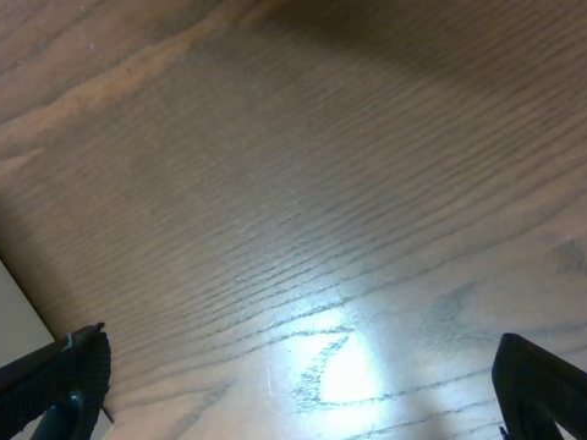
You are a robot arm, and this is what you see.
| the spot at x=486, y=282 depth from viewpoint | 0.22 m |
| sensor-to-spot at x=327, y=56 distance | 0.21 m |
| the spot at x=100, y=119 depth (from camera) | 0.23 m |
| estimated depth of the spot at x=214, y=399 | 0.26 m |
| the spot at x=16, y=17 z distance from camera | 0.22 m |
| depth to the spot at x=118, y=232 | 0.24 m |
| the spot at x=118, y=232 to the spot at x=362, y=412 straight line | 0.19 m |
